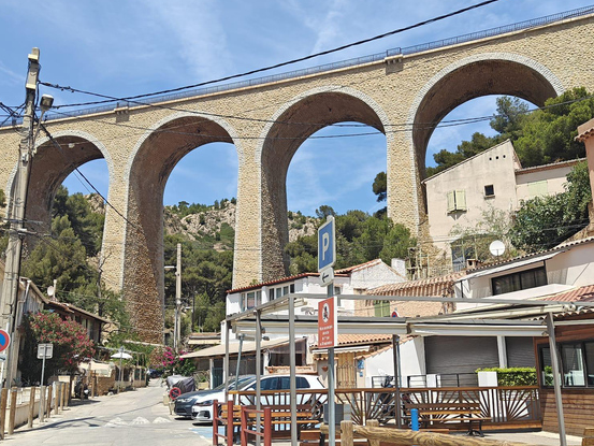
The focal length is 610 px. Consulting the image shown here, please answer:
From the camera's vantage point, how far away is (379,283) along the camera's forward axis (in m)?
29.9

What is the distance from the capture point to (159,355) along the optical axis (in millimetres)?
47068

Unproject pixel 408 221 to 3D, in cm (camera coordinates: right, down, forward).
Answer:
(697, -7, 3766)

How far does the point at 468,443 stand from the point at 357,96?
39.6m

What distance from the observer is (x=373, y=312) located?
27221mm

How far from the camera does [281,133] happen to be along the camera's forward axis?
45.4 metres

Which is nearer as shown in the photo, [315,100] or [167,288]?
[315,100]

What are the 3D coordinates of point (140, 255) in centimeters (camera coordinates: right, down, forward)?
(-1225, 252, 4787)

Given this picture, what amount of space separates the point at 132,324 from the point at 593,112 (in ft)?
111

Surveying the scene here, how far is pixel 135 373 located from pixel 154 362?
3.19 metres

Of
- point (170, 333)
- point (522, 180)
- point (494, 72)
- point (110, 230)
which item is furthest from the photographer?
point (170, 333)

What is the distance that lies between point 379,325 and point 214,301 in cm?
5692

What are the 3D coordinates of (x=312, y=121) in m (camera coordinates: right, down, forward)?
(1.16, -7.73, 46.49)

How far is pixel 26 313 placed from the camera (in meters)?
24.2

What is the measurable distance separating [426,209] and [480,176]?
6354mm

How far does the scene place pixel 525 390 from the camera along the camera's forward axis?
46.5ft

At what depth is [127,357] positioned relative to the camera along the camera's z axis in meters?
37.7

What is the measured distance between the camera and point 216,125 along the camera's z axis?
46641 mm

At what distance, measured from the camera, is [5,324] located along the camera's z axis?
14969 mm

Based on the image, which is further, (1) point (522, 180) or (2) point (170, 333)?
(2) point (170, 333)

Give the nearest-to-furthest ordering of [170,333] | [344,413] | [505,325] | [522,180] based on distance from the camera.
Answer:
[344,413], [505,325], [522,180], [170,333]

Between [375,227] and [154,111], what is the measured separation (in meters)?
19.6

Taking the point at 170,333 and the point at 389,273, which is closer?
the point at 389,273
